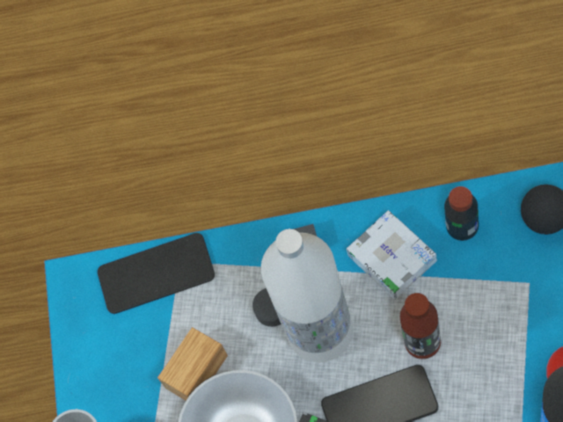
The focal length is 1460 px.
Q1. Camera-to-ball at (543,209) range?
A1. 1.90 metres

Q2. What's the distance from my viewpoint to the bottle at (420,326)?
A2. 1.81 metres

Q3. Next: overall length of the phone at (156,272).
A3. 0.15 metres

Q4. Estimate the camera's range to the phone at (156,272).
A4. 2.00 metres

